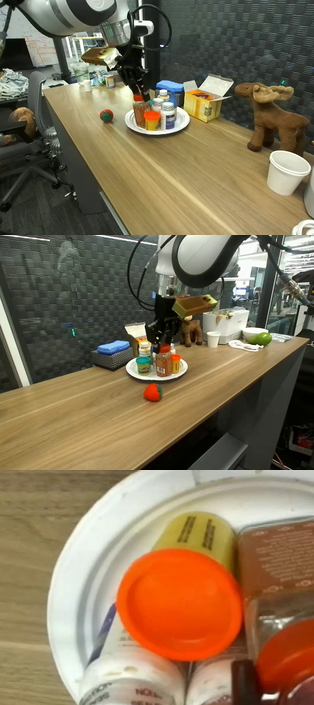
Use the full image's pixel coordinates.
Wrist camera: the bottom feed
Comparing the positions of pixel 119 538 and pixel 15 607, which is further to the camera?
pixel 15 607

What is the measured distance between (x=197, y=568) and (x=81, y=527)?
0.068 meters

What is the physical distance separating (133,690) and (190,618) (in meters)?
0.035

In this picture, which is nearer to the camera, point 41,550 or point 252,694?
point 252,694

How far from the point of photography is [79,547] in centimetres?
22.9

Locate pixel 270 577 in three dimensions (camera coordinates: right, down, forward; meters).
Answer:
(0.041, -0.004, 0.174)

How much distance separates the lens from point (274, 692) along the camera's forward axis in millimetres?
141

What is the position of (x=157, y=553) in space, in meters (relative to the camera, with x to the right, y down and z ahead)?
(0.000, -0.012, 0.180)

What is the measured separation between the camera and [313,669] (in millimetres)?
137

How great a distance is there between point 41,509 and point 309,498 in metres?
0.126

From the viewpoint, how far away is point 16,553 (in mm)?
265

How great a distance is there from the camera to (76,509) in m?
0.247

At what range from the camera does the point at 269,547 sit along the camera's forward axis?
0.196 metres

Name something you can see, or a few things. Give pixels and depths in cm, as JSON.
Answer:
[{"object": "reddish-brown bottle", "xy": [299, 558], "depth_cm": 18.2}]

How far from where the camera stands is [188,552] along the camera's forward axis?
0.179 metres

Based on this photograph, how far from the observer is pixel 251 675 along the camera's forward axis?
0.148 m

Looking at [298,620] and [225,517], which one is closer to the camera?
[298,620]

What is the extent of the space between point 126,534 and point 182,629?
0.198 feet
